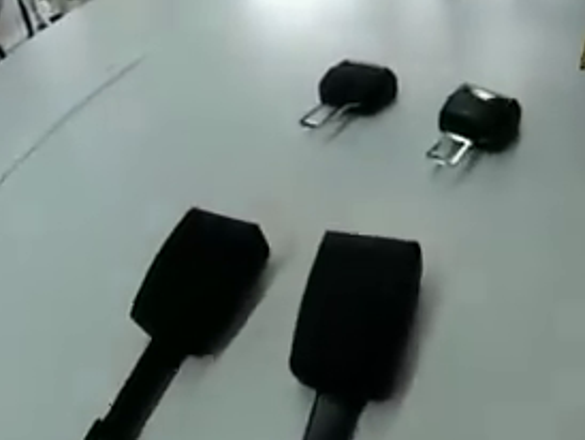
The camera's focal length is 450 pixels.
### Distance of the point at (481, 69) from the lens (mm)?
~366 mm

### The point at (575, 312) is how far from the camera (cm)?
~19.7 cm

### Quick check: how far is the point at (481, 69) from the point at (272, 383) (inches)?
~12.6 in

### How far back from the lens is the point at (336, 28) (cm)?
~46.6 cm

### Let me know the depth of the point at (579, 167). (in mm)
~266 mm

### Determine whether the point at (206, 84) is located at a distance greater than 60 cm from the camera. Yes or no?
no

